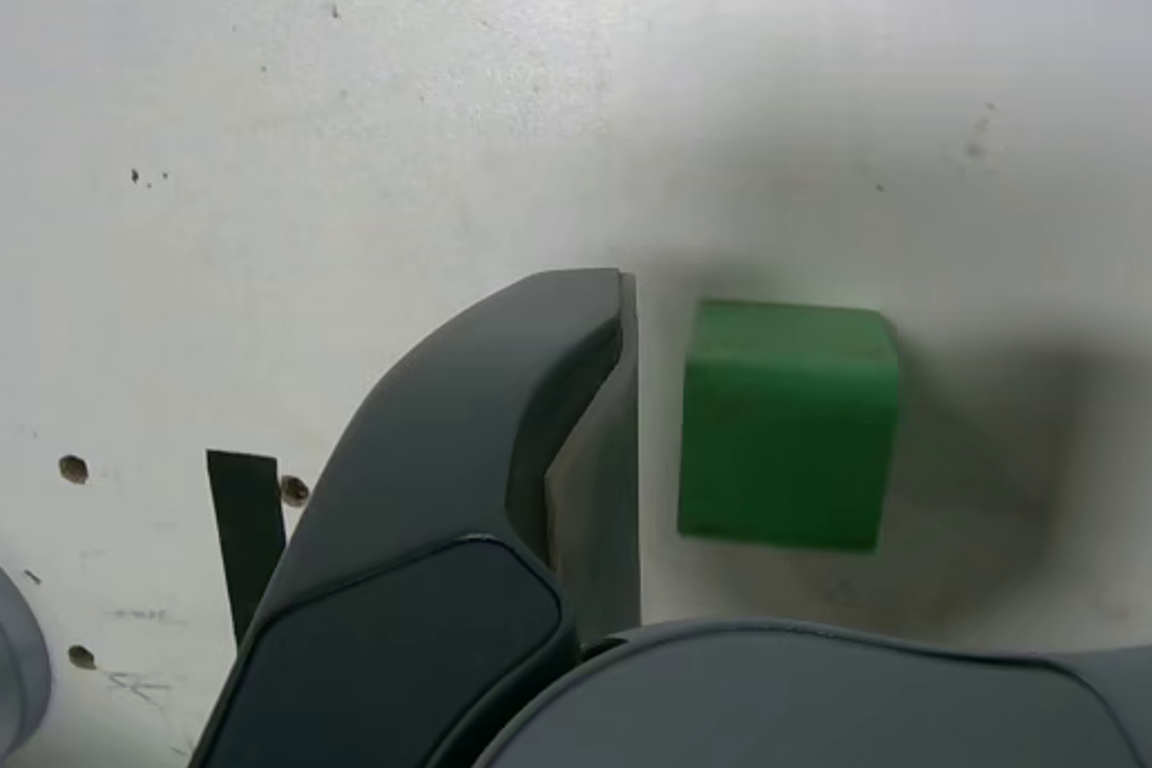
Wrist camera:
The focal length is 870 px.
- Measure the width of the green cube from the image.
[A] 0.8 inches [B] 0.2 inches [C] 0.4 inches [D] 1.5 inches
- [D] 1.5 inches
